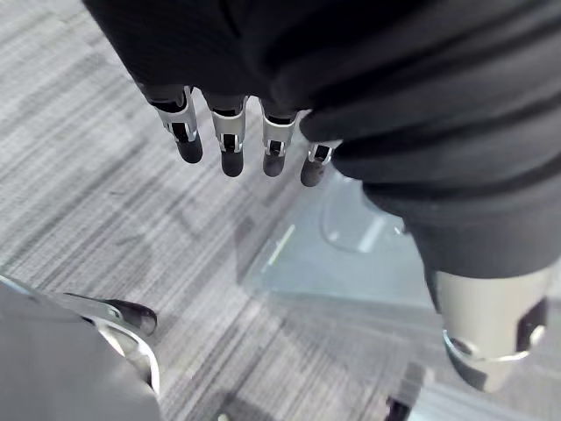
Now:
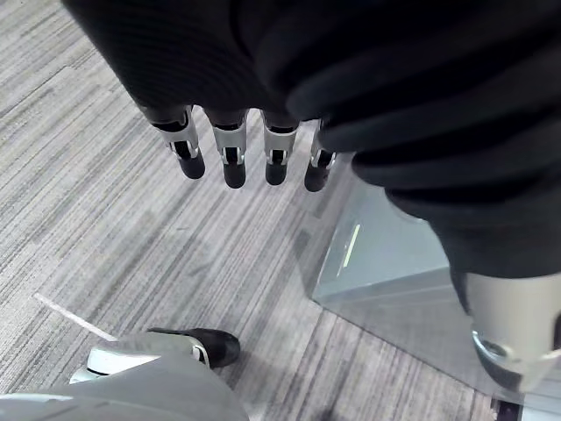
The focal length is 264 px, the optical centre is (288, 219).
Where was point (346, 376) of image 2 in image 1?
[259, 362]
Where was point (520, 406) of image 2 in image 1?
[409, 406]
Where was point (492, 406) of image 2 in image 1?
[387, 403]
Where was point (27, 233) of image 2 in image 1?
out of view
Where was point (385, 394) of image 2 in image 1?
[292, 381]
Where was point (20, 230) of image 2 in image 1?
out of view
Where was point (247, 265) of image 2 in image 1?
[182, 243]
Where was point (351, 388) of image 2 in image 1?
[261, 373]
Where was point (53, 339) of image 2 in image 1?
out of view
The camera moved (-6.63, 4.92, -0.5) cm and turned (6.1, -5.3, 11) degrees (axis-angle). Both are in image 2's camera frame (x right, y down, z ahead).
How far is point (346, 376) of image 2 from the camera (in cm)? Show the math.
Match in image 1: (259, 362)
Lens distortion: small
Corrected for the turn = (259, 362) rotated by (-6.1, 5.3, -11) degrees = (315, 401)
Parallax in x = 315 - 346 = -31 px
Pixels from centre = 315 - 288 = 27 px
Depth = (focal length × move right - pixels from centre × move ahead) / parallax = (264 × (-6.63) - 27 × (-0.5)) / (-31) = (-1750.32 - (-13.5)) / (-31) = -1736.82 / (-31) = 56.0 cm
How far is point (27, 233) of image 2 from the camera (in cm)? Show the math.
Match in image 1: out of view, so can't triangulate
Depth by eye ≈ 51.7 cm
